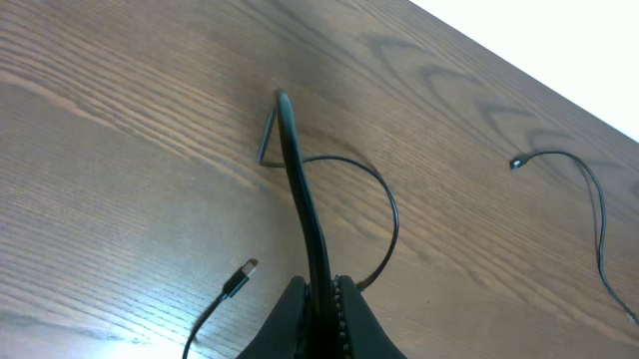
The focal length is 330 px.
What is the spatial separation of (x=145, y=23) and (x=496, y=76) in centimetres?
49.8

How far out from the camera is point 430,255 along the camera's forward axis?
42.5cm

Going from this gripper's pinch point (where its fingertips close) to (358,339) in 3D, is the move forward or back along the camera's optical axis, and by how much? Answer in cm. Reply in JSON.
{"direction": "back", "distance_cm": 3.5}

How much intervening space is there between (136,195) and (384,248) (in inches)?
11.41

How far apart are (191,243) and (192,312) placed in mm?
70

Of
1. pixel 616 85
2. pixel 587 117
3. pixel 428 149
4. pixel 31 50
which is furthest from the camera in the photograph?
pixel 587 117

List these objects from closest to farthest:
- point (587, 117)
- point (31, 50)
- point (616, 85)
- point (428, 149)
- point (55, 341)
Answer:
point (55, 341)
point (31, 50)
point (428, 149)
point (616, 85)
point (587, 117)

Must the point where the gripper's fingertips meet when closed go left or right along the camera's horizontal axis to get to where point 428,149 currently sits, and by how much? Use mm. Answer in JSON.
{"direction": "right", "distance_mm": 149}

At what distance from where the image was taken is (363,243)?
15.75 inches

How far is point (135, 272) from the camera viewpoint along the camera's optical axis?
1.064ft

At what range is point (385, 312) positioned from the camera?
39.5 centimetres

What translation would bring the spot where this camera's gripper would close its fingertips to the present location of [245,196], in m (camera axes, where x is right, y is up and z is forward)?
(-0.086, 0.014, 0.272)

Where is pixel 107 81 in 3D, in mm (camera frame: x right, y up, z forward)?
(-230, 106, 344)

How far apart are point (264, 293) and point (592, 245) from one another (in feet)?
1.71

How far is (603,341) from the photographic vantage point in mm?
487

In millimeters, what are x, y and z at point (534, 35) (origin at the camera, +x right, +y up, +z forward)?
(305, 207, 460)

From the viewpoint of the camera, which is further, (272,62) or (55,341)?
(272,62)

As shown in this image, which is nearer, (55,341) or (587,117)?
(55,341)

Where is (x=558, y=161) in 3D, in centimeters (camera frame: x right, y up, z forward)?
(38.2, 3.0, 51.9)

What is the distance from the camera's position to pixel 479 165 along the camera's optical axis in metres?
0.47

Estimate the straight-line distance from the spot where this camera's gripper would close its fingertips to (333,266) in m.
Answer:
0.30

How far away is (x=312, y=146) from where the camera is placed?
0.40 meters

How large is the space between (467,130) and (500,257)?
18.9 centimetres

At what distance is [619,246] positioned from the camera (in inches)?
20.81

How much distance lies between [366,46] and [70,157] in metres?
0.38

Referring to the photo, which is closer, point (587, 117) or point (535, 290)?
point (535, 290)

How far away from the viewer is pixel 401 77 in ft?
1.49
